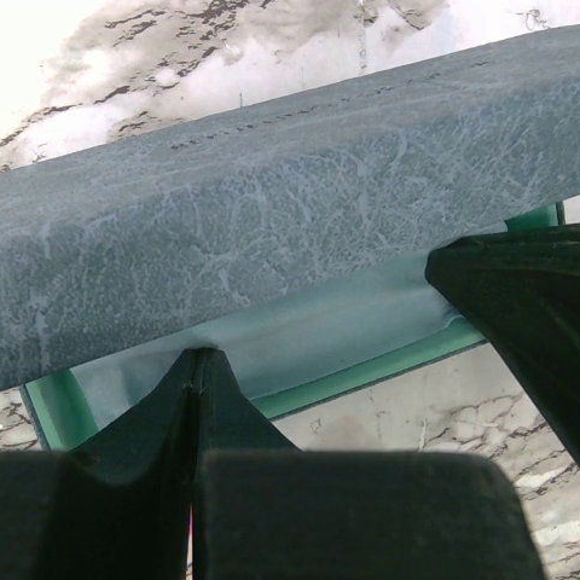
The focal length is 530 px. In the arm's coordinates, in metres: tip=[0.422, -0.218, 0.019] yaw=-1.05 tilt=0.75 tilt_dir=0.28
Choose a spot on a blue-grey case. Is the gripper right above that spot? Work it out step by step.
Blue-grey case: pixel (276, 206)
Spot straight below the gripper: (195, 356)
Offset right in the picture ≈ -0.004 m
Offset up in the picture ≈ 0.043 m
Picture right, in the arm's axes = (cos(yaw), sin(yaw)) = (cos(-1.05), sin(-1.05)) = (0.498, -0.867)
Picture up, in the arm's axes = (-sin(yaw), cos(yaw)) = (0.867, 0.498)
Move = offset right * picture right + offset up * picture up = -0.004 * (0.498, -0.867) + 0.043 * (0.867, 0.498) = (0.035, 0.025) m
Goal = tip + move = (0.422, -0.218) + (0.035, 0.025) = (0.457, -0.193) m
Distance to move = sqrt(0.035^2 + 0.025^2) = 0.043 m
Lined up (within 0.02 m)? 0.043 >= 0.02, so no
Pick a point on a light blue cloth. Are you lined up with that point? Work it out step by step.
Light blue cloth: pixel (313, 332)
Spot straight below the gripper: (195, 356)
Offset right in the picture ≈ 0.036 m
Offset up in the picture ≈ 0.006 m
Picture right, in the arm's axes = (cos(yaw), sin(yaw)) = (cos(-1.05), sin(-1.05)) = (0.498, -0.867)
Picture up, in the arm's axes = (-sin(yaw), cos(yaw)) = (0.867, 0.498)
Move = offset right * picture right + offset up * picture up = 0.036 * (0.498, -0.867) + 0.006 * (0.867, 0.498) = (0.023, -0.028) m
Goal = tip + move = (0.422, -0.218) + (0.023, -0.028) = (0.445, -0.246) m
Distance to move = sqrt(0.023^2 + (-0.028)^2) = 0.036 m
Lined up (within 0.02 m)? 0.036 >= 0.02, so no
